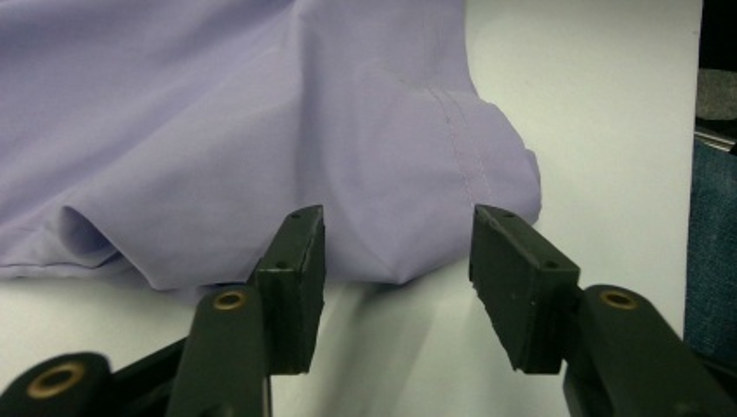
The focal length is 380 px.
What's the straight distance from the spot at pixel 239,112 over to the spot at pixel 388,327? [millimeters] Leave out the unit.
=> 83
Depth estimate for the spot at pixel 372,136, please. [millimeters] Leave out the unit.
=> 133
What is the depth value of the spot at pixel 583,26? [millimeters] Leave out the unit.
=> 205
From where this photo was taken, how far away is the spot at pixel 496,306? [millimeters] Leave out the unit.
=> 83
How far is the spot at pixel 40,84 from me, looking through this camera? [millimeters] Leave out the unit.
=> 149
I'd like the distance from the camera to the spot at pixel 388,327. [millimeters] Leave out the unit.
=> 123
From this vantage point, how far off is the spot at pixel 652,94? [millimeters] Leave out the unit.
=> 179
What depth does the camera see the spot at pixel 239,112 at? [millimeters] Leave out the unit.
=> 115
